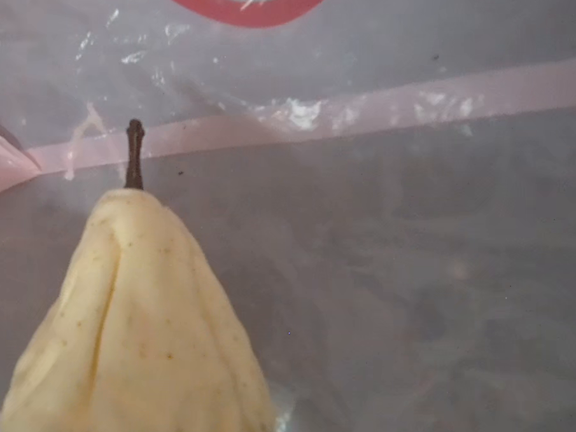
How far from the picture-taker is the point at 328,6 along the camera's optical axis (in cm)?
13.0

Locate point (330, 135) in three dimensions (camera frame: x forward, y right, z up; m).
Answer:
(0.132, 0.010, 0.022)

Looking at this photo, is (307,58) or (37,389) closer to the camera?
(37,389)

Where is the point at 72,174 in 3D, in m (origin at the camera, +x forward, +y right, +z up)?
(0.126, -0.069, 0.013)

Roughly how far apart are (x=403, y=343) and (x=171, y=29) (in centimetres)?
10.9

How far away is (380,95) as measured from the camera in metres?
0.132

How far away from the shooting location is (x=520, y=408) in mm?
138

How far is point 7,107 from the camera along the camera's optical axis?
124mm

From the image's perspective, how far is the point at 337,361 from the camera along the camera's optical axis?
13.5 cm

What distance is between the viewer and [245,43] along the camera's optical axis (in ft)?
0.424

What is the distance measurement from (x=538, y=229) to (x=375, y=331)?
0.047 m

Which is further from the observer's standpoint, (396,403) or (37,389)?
(396,403)

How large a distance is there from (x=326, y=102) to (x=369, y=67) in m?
0.014

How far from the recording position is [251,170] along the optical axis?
0.131 metres

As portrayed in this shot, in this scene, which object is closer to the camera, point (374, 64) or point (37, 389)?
point (37, 389)

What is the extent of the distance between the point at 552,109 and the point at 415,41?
0.036 m

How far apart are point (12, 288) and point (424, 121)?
0.442 feet

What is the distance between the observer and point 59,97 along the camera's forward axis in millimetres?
125

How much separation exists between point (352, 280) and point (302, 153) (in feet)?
0.122

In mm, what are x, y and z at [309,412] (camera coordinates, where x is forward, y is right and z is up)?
(136, 5, -54)

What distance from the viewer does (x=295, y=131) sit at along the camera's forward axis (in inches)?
5.17
